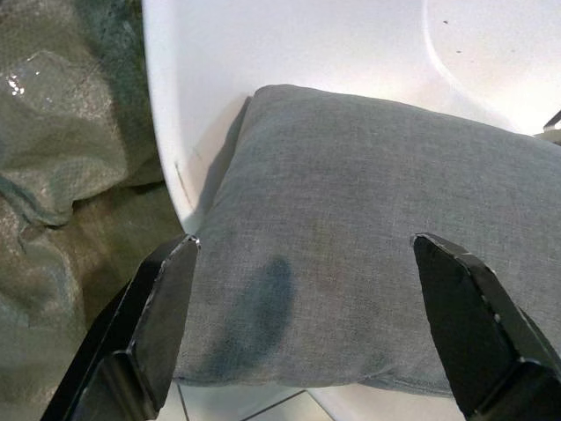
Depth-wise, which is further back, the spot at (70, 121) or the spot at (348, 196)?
It would be the spot at (70, 121).
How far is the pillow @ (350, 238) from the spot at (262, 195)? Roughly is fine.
~54 millimetres
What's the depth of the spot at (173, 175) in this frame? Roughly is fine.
About 238 millimetres.
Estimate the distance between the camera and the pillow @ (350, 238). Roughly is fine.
Maybe 182 millimetres.
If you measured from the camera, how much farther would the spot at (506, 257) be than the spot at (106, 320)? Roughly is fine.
It's 115 millimetres deeper.
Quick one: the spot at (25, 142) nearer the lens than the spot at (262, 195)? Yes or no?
No.
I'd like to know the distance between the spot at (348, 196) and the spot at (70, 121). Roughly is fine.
Around 206 millimetres, point to point.
